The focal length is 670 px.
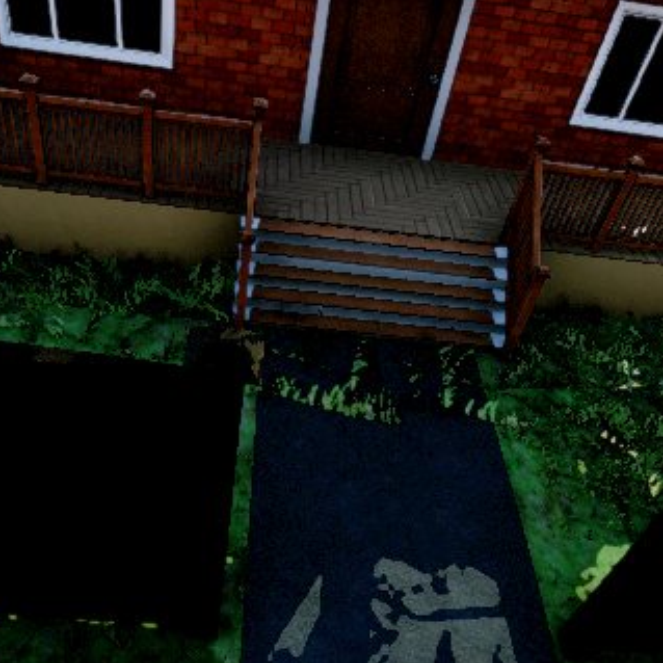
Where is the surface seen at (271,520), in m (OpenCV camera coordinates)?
(-0.49, 1.53, 5.17)

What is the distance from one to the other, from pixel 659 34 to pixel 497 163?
2224mm

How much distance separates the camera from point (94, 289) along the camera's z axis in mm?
6966

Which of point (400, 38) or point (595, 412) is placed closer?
point (595, 412)

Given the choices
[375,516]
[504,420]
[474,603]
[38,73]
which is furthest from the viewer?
[38,73]

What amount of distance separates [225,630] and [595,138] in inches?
304

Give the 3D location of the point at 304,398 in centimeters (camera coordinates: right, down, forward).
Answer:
(-27, 67, 630)

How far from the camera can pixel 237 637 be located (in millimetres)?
4427

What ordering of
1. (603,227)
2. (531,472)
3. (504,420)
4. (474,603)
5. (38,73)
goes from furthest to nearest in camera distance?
(38,73) → (603,227) → (504,420) → (531,472) → (474,603)

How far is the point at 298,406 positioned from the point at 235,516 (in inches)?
54.0

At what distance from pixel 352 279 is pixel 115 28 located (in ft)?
13.5

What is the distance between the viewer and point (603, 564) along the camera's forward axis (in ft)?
17.8

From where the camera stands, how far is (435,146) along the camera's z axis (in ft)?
29.8

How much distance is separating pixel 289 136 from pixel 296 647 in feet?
21.3

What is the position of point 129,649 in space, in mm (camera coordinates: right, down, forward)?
(-1362, 2160, 4232)

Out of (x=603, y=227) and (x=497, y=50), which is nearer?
(x=603, y=227)

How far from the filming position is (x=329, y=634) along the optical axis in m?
4.54

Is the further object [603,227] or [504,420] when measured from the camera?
[603,227]

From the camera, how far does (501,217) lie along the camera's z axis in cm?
820

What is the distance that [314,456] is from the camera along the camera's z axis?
5.76 meters

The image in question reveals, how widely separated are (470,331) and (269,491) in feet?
10.3

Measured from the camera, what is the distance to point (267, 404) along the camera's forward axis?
20.2ft

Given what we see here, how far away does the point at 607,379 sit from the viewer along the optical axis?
7311 mm
